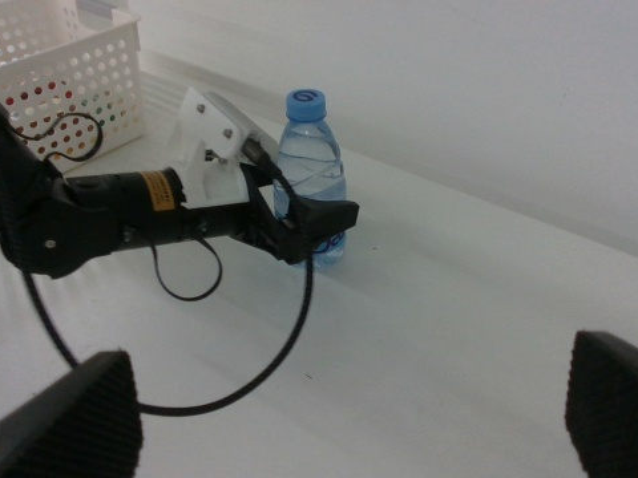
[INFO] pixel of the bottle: <311, 152>
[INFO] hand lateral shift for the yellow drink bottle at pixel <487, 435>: not found
